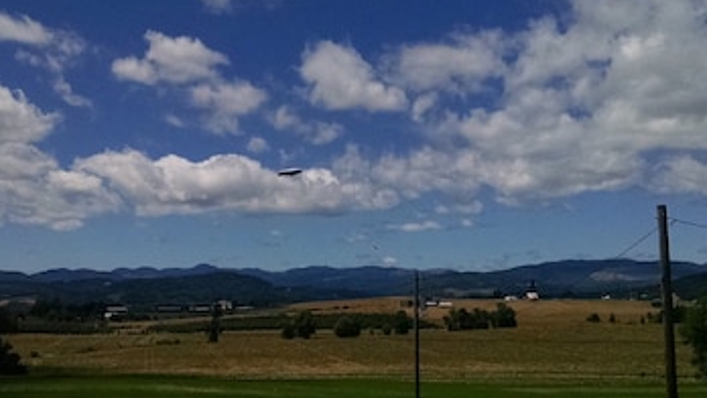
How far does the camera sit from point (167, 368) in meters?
77.3

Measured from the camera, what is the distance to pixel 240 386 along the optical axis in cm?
6326

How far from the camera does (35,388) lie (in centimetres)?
5906

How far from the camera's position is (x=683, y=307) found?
254ft

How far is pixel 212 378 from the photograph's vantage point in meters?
70.4

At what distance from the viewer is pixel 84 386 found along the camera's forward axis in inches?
2399

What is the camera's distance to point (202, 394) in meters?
55.9

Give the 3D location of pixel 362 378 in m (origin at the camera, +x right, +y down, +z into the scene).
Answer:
(0.61, 13.29, 69.75)

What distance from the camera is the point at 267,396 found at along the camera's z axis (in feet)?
181

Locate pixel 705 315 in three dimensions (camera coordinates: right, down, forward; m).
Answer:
(26.43, 8.79, 72.79)

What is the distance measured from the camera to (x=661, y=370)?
74.1 m

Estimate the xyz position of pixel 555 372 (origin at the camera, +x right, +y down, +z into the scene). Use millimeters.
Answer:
(15369, 13295, 73261)
